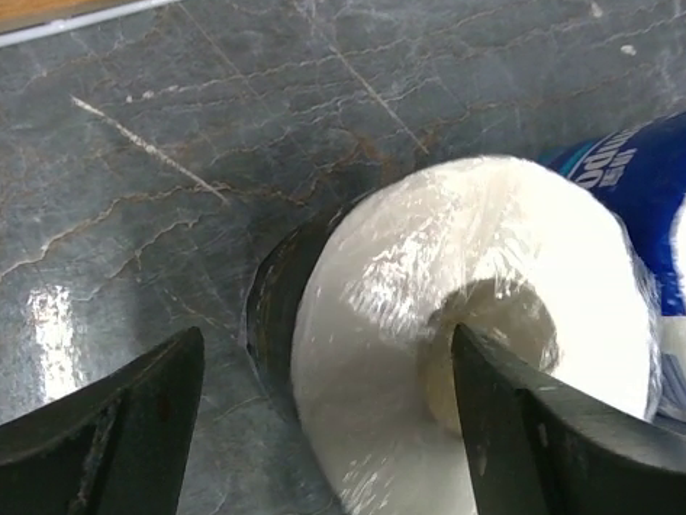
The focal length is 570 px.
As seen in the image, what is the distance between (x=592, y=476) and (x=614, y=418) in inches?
0.80

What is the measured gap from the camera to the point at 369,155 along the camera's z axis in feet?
0.789

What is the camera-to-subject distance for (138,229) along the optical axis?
213 mm

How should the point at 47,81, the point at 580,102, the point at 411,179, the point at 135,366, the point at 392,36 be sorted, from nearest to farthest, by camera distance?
1. the point at 135,366
2. the point at 411,179
3. the point at 47,81
4. the point at 392,36
5. the point at 580,102

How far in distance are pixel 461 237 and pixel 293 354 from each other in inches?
1.89

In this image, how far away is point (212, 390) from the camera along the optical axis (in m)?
0.220

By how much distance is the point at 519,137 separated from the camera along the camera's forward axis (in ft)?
0.862

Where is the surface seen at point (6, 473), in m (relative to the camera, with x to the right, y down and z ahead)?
(-0.036, 0.023, 0.059)

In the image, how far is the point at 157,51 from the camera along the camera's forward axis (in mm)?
215

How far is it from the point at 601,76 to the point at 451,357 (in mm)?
206

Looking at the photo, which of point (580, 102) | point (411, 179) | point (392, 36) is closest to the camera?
point (411, 179)

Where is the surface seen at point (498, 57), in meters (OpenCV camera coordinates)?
(0.070, -0.091, 0.260)

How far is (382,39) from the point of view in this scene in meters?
0.243

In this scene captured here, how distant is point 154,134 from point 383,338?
0.134 m

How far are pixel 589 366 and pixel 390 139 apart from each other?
0.133m

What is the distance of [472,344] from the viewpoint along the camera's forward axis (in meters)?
0.129

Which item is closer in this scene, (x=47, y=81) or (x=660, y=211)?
(x=660, y=211)

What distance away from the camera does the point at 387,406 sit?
0.129 meters

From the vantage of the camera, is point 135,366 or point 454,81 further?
point 454,81

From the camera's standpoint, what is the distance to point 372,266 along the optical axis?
0.129 metres

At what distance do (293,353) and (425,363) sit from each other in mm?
31

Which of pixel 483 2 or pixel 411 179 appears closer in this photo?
pixel 411 179

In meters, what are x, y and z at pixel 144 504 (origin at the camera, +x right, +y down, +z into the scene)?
(-0.036, 0.044, 0.100)
